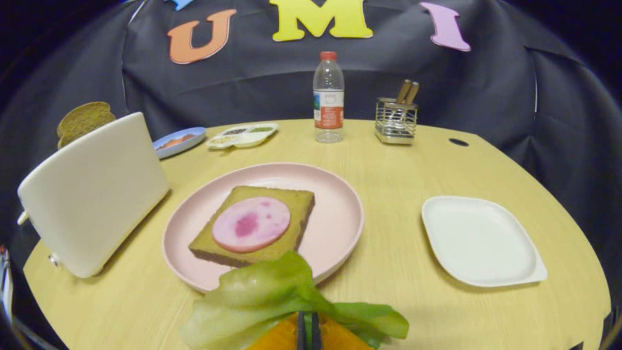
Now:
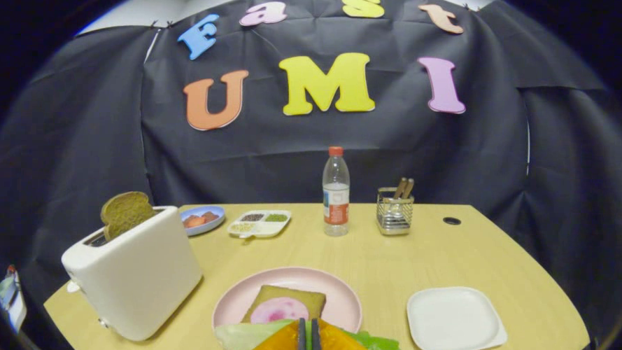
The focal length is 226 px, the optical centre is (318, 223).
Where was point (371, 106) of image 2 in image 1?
[368, 34]
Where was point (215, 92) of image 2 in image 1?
[200, 30]
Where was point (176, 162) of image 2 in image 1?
[158, 98]
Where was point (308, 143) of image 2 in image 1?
[300, 64]
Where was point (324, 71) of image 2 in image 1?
[319, 4]
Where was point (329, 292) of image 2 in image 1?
[320, 191]
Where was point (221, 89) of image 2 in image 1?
[207, 27]
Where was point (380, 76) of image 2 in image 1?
[379, 12]
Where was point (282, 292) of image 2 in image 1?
[258, 192]
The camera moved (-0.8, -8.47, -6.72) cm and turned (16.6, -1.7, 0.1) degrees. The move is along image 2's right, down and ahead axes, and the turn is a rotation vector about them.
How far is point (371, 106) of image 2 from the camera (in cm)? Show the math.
Same point in image 1: (368, 34)
Lens distortion: too large to triangulate
Estimated depth: about 73.4 cm
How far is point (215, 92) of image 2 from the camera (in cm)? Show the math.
Same point in image 1: (200, 30)
Lens distortion: too large to triangulate
Estimated depth: about 73.7 cm
